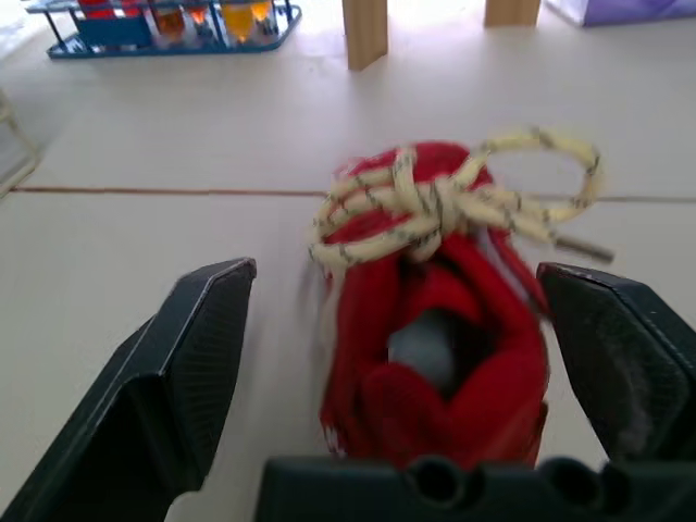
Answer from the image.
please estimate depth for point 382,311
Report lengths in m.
0.106 m

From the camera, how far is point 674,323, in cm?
6.7 cm

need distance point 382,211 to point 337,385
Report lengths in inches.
1.8 in

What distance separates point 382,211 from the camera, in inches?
4.4 in

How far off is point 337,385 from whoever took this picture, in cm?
10.2 cm

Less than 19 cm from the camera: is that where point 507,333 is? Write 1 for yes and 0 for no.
1

